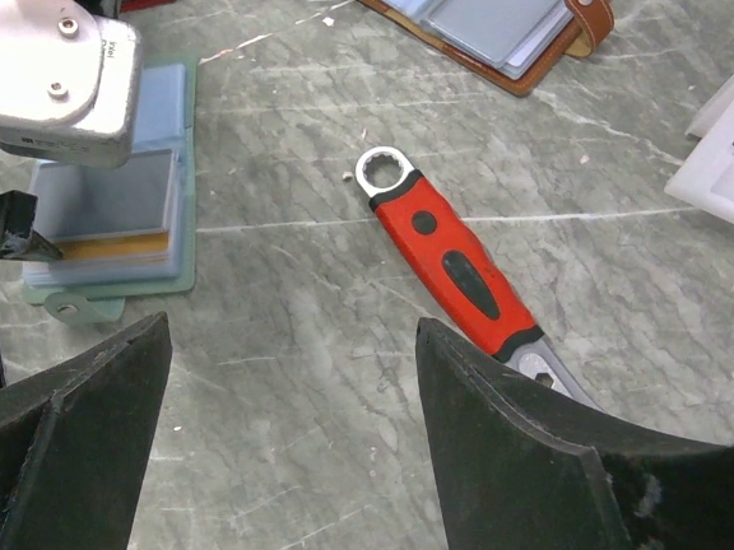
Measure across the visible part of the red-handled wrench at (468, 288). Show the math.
True span ≈ 3.3 cm
Opposite edges: (443, 307), (497, 268)
Apparent span = √((497 - 443)² + (307 - 268)²) = 67 px
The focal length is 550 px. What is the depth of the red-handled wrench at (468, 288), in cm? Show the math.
Depth = focal length · true span / apparent span = 550 · 3.3 / 67 = 27.1 cm
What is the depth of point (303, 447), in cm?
27.7
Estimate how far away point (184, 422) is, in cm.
28.9
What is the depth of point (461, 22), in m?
0.329
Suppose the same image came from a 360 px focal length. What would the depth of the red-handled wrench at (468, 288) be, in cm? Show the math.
Depth = focal length · true span / apparent span = 360 · 3.3 / 67 = 17.7 cm
